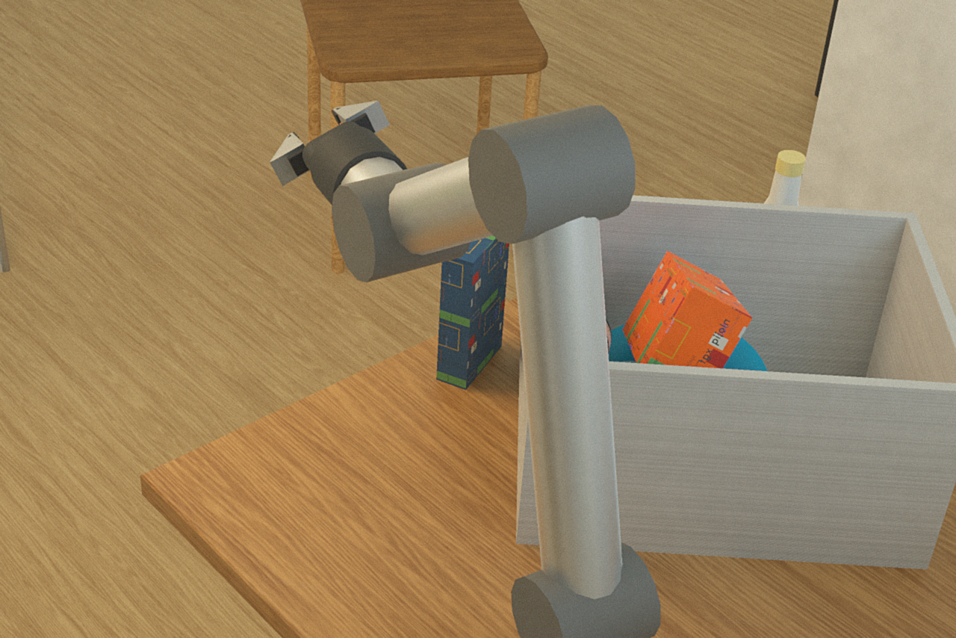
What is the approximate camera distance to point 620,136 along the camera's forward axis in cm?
105.7

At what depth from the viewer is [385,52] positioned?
9.309ft

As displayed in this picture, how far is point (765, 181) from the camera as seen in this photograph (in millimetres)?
3434

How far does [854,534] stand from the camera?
1.43m

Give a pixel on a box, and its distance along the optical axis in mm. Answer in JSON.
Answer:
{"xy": [685, 318], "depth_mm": 1369}

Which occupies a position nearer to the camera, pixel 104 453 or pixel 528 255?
pixel 528 255

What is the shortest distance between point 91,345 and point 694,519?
167.5 cm

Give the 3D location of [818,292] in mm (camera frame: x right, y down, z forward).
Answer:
(367, -29, 1614)

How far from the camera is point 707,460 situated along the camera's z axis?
137.9 cm

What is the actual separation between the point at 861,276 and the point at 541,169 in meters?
0.68

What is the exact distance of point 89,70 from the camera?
3.70 metres

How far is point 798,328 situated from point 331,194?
1.952ft

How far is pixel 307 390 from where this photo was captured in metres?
2.73

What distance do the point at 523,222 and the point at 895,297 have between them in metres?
0.68

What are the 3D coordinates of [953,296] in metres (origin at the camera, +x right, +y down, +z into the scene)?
(0.637, -0.030, 2.003)

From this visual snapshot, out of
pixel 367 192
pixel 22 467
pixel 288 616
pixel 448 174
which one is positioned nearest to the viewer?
pixel 448 174

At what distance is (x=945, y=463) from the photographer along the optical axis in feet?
4.50

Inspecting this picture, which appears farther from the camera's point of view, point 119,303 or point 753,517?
point 119,303
